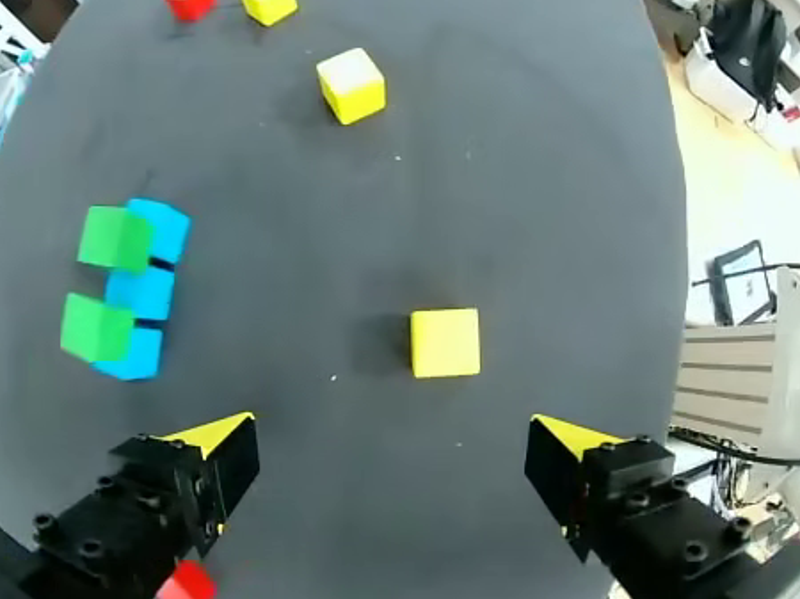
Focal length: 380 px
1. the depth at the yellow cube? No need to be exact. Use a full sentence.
The image puts the yellow cube at a depth of 0.17 m.
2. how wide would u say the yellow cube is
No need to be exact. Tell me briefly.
The yellow cube is roughly 0.03 m across.
